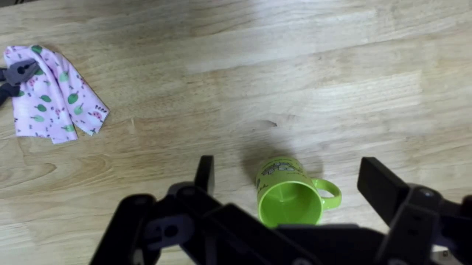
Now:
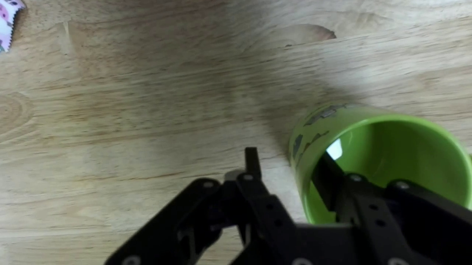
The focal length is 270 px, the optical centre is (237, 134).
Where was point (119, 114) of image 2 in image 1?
[162, 165]
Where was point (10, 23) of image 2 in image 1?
[102, 121]
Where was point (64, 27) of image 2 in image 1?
[131, 120]
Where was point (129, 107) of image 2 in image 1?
[168, 161]
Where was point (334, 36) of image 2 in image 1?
[276, 125]
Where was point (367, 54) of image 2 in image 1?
[292, 133]
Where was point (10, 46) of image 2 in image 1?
[99, 130]
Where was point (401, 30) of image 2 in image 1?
[309, 122]
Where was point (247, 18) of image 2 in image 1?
[232, 116]
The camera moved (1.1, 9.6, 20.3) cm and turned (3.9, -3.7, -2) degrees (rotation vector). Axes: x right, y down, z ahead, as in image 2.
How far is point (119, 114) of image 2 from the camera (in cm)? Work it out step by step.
In image 1: (162, 165)
Lens distortion: small
Without the rotation = (162, 165) rotated by (-3.9, 3.7, 2) degrees = (179, 181)
Shift in y = 181 - 114 = 67 px
Pixels from centre = 181 - 134 = 47 px
Depth = (focal length * move down - pixels from centre * move ahead) / shift = (270 * 9.6 - 47 * 20.3) / 67 = (2592 - 954.1) / 67 = 1637.9 / 67 = 24.4 cm
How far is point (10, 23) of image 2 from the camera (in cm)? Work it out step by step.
In image 1: (102, 121)
Lens distortion: small
Without the rotation = (102, 121) rotated by (-3.9, 3.7, 2) degrees = (124, 135)
Shift in x = 124 - 10 = 114 px
Pixels from centre = 124 - 237 = -113 px
Depth = (focal length * move right - pixels from centre * move ahead) / shift = (270 * 1.1 - (-113) * 20.3) / 114 = (297 - (-2293.9)) / 114 = 2590.9 / 114 = 22.7 cm
